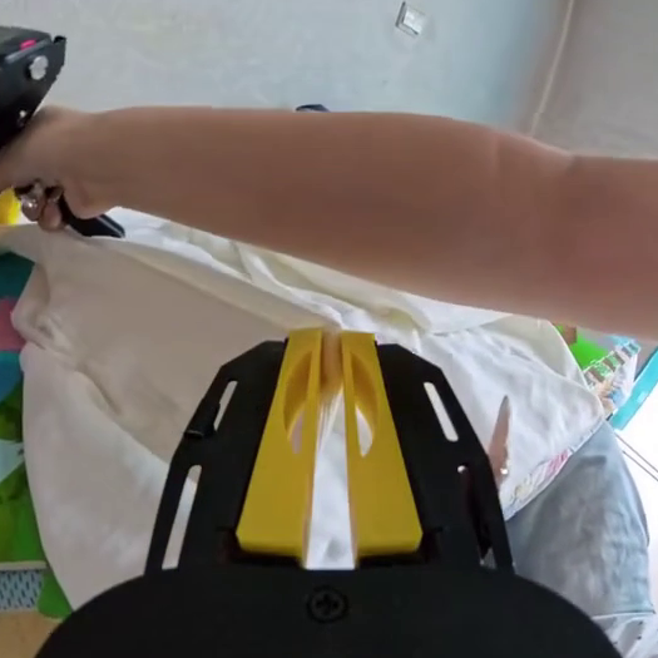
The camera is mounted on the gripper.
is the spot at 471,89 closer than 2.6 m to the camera Yes
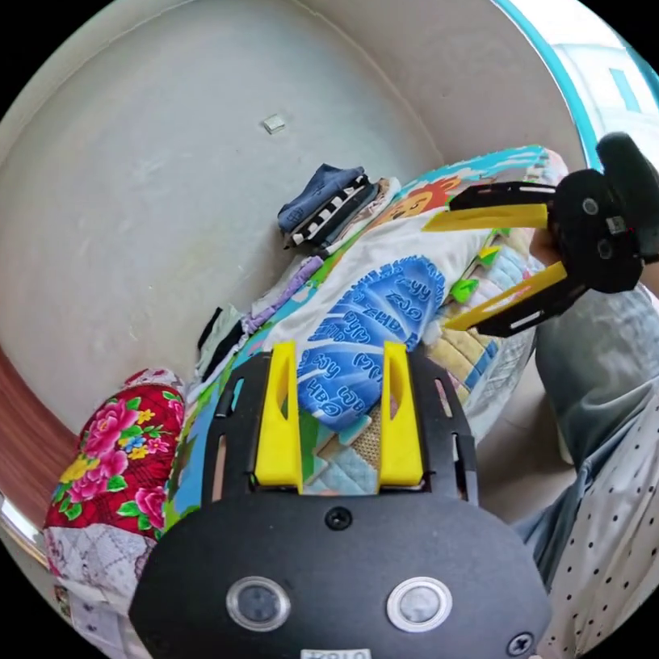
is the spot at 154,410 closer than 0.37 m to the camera No
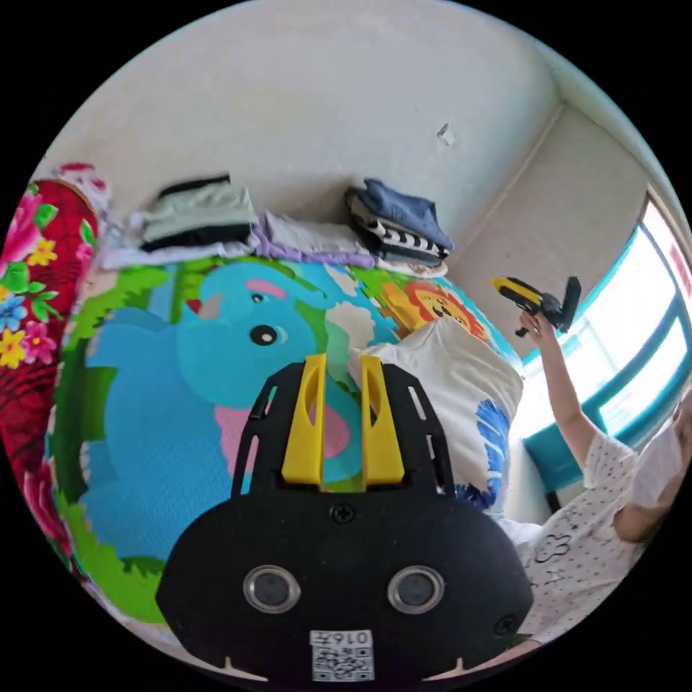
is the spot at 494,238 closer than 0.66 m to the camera No
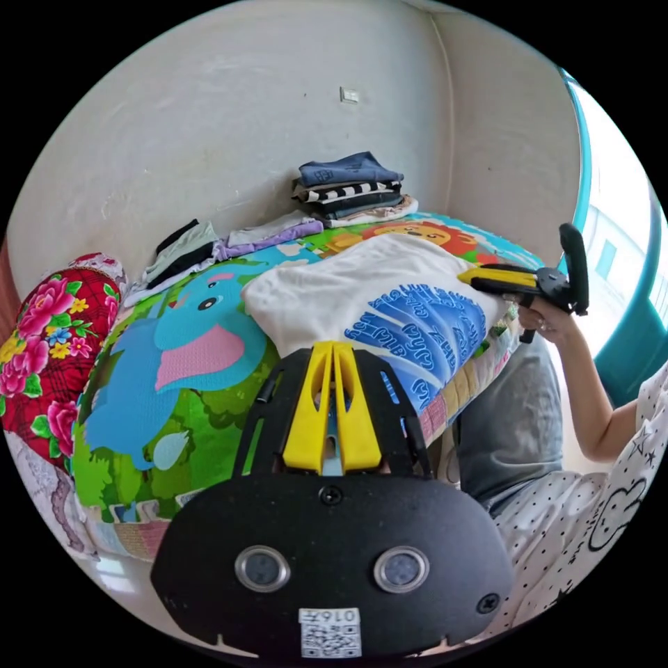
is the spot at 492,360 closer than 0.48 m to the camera Yes
